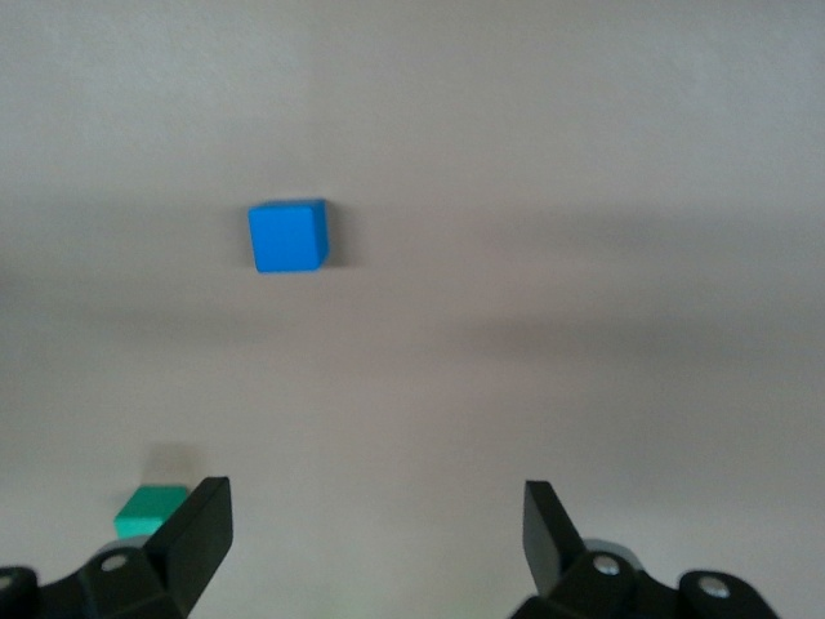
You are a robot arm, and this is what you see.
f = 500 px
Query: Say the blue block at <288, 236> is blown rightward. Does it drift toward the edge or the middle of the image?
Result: the middle
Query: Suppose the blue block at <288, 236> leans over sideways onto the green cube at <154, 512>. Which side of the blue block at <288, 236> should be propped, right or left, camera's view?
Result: left
